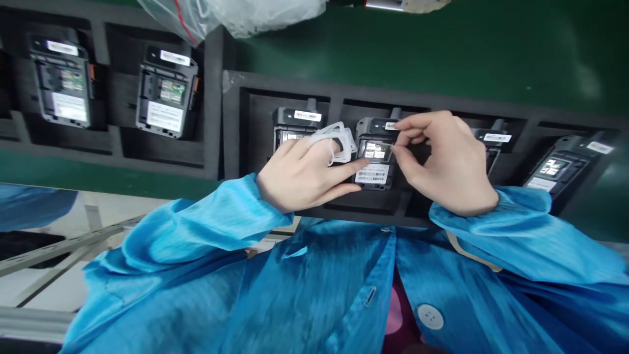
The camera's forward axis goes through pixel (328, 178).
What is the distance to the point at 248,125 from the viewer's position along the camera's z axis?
20.1 centimetres

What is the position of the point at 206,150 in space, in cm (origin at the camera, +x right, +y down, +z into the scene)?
(-15.3, -4.6, 19.3)

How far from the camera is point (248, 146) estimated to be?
0.211m

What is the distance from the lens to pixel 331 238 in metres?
0.244

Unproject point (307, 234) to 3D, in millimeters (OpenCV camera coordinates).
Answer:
(-37, 125, 261)

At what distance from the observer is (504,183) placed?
230mm

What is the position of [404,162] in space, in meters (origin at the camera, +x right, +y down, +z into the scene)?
(0.082, -0.022, 0.168)

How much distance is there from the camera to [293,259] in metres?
0.192

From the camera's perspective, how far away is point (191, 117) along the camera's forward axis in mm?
189

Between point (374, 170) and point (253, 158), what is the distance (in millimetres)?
169

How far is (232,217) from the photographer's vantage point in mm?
149

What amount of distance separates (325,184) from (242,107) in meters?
0.159

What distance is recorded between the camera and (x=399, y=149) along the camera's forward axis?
0.172 m

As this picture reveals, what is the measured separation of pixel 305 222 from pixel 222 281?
0.686 feet

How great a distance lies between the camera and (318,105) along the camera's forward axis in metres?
0.188

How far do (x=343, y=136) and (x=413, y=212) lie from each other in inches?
6.85

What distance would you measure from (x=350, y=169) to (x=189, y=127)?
0.698 ft
